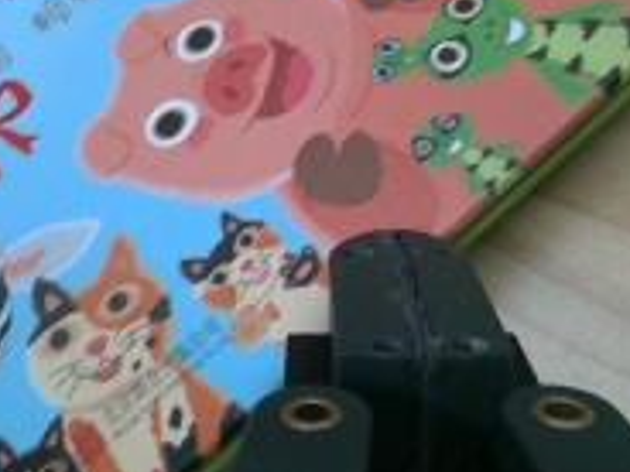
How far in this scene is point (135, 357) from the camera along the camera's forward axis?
0.113 m

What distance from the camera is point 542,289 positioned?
0.121 meters

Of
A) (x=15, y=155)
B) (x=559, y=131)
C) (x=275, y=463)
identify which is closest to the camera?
(x=275, y=463)

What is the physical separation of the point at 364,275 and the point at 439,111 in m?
0.043

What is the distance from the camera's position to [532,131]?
0.369 ft

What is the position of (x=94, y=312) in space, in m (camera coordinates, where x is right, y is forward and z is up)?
(-0.035, 0.119, -0.012)

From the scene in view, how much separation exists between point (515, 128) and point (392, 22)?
0.101 feet

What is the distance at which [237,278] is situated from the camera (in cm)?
11.0

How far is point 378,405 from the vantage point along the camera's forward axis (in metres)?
0.073

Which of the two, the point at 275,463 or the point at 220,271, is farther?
the point at 220,271

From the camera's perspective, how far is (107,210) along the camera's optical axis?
0.127 meters

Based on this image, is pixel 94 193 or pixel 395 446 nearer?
pixel 395 446

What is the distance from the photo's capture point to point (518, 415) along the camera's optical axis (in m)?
0.068

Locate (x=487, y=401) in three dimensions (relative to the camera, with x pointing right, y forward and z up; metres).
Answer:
(0.017, 0.072, -0.016)

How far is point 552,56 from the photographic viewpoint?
0.117 metres

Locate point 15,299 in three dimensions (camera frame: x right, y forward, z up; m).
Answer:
(-0.049, 0.124, -0.011)

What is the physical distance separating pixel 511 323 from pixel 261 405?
0.063m

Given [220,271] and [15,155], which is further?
[15,155]

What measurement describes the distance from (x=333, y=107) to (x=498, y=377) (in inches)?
2.56

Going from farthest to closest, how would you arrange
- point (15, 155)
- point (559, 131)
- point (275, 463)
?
point (15, 155), point (559, 131), point (275, 463)

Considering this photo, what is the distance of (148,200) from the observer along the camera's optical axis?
4.93 inches

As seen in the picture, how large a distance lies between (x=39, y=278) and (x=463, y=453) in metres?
0.081
